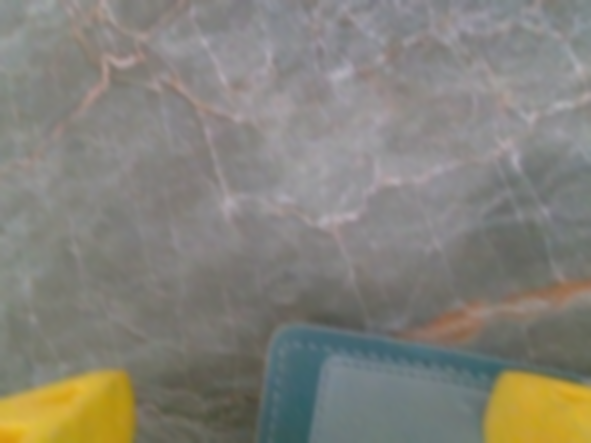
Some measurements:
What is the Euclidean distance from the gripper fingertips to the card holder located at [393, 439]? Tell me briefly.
Estimated at 2.0 centimetres.

